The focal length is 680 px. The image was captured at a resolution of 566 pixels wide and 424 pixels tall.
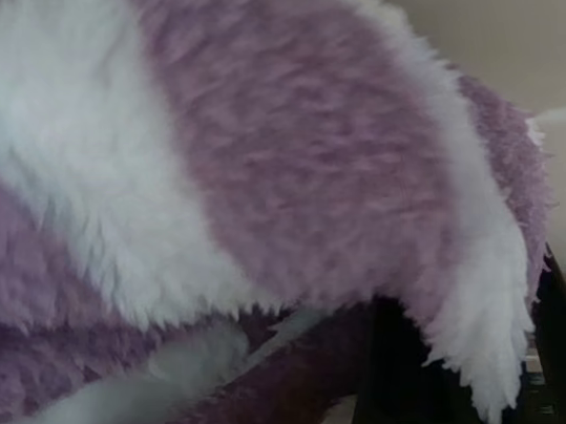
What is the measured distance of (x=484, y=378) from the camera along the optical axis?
3.50 inches

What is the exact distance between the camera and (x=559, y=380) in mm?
89

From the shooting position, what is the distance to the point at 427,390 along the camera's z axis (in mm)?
92

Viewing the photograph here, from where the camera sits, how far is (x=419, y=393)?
0.297ft
